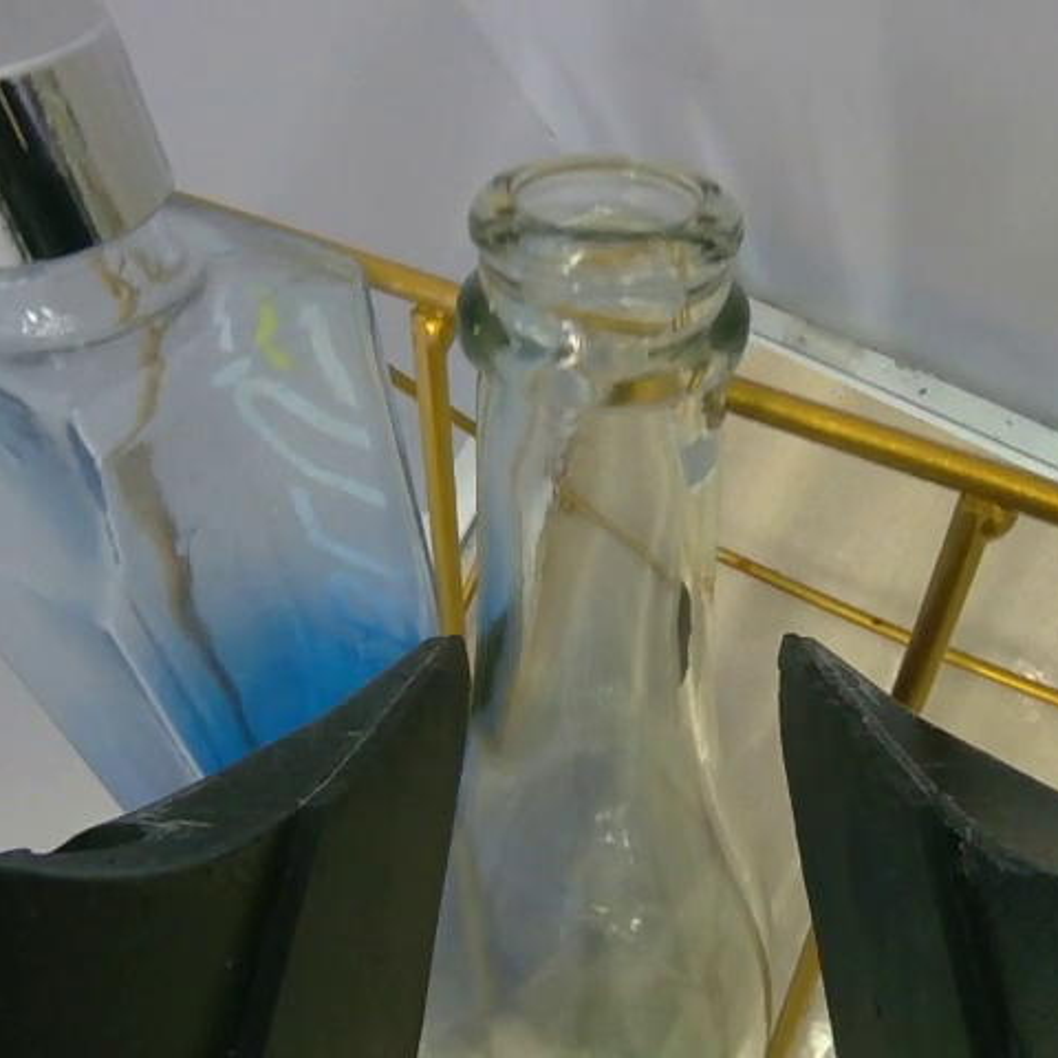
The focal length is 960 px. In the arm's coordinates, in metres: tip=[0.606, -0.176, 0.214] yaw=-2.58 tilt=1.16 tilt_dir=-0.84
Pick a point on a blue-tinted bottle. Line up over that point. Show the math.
Blue-tinted bottle: pixel (120, 508)
Where the gripper would land: (618, 711)
Error right in the picture: about -0.050 m
Error up in the picture: about 0.023 m
Picture right, in the arm's axes = (cos(yaw), sin(yaw)) = (cos(-2.58), sin(-2.58)) = (-0.846, -0.533)
Picture up, in the arm's axes = (-sin(yaw), cos(yaw)) = (0.533, -0.846)
Move = error right * picture right + error up * picture up = -0.050 * (-0.846, -0.533) + 0.023 * (0.533, -0.846) = (0.055, 0.007) m
Goal = tip + move = (0.606, -0.176) + (0.055, 0.007) = (0.661, -0.169) m
Distance to move = sqrt(0.055^2 + 0.007^2) = 0.055 m
Lined up before moving (within 0.02 m)? 0.055 >= 0.02, so no
